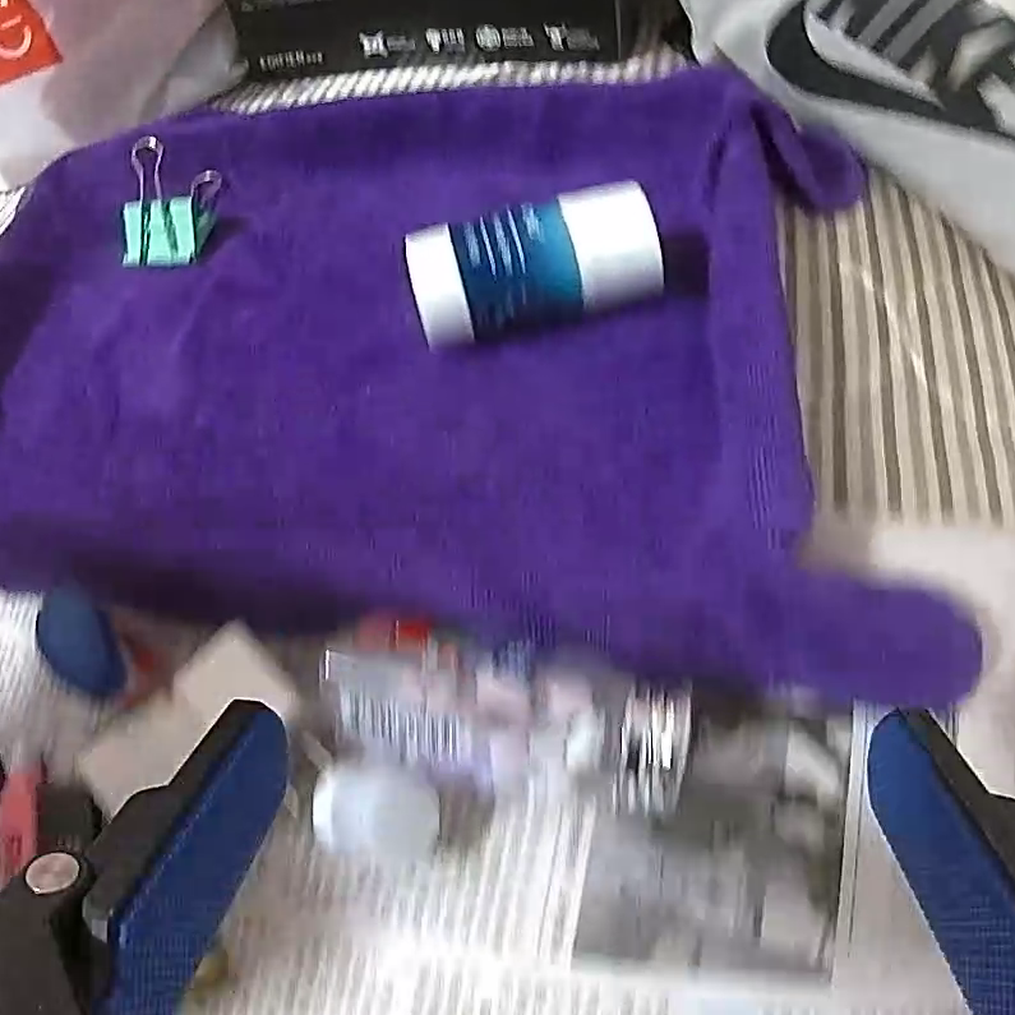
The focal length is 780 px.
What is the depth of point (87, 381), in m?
0.26
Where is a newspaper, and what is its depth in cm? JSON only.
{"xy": [819, 908], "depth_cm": 15.7}
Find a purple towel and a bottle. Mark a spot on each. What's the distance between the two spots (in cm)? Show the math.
Purple towel: pixel (333, 397), depth ≈ 24.1 cm
Bottle: pixel (534, 259), depth ≈ 22.2 cm
Gap across the image ≈ 7.5 cm
Depth gap = 24.1 − 22.2 = 1.9 cm
Straight-line distance = √(gap across the image² + depth gap²) = √(7.5² + 1.9²) = 7.7 cm
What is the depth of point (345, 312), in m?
0.26
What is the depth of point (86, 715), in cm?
19.6
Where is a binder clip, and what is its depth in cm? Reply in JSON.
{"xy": [167, 231], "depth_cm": 28.0}
